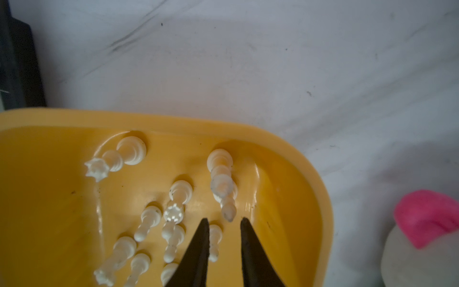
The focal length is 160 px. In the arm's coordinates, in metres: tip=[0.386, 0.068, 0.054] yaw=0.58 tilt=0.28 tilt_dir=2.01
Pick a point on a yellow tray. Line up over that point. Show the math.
Yellow tray: at (66, 216)
Where the gripper would land: (221, 219)
Error right in the picture ≈ -0.108 m
Error up in the picture ≈ -0.006 m
Picture right, in the arm's axes = (cos(yaw), sin(yaw)) = (cos(0.58), sin(0.58)) = (0.836, 0.548)
Picture up, in the arm's axes = (-sin(yaw), cos(yaw)) = (-0.548, 0.836)
Move = error right * picture right + error up * picture up = -0.108 * (0.836, 0.548) + (-0.006) * (-0.548, 0.836) = (-0.087, -0.064) m
Goal = tip + move = (0.386, 0.068) + (-0.087, -0.064) = (0.299, 0.004) m
Distance to move = sqrt((-0.087)^2 + (-0.064)^2) = 0.108 m
Lined up before the move (within 0.02 m)? 0.108 >= 0.02, so no
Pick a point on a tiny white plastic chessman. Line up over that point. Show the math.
Tiny white plastic chessman: at (129, 153)
Where the gripper would land: (221, 219)
Error right in the picture ≈ -0.061 m
Error up in the picture ≈ 0.036 m
Picture right, in the arm's axes = (cos(yaw), sin(yaw)) = (cos(0.58), sin(0.58)) = (0.836, 0.548)
Picture up, in the arm's axes = (-sin(yaw), cos(yaw)) = (-0.548, 0.836)
Move = error right * picture right + error up * picture up = -0.061 * (0.836, 0.548) + 0.036 * (-0.548, 0.836) = (-0.071, -0.003) m
Goal = tip + move = (0.386, 0.068) + (-0.071, -0.003) = (0.315, 0.065) m
Distance to move = sqrt((-0.071)^2 + (-0.003)^2) = 0.071 m
Lined up before the move (within 0.02 m)? 0.071 >= 0.02, so no
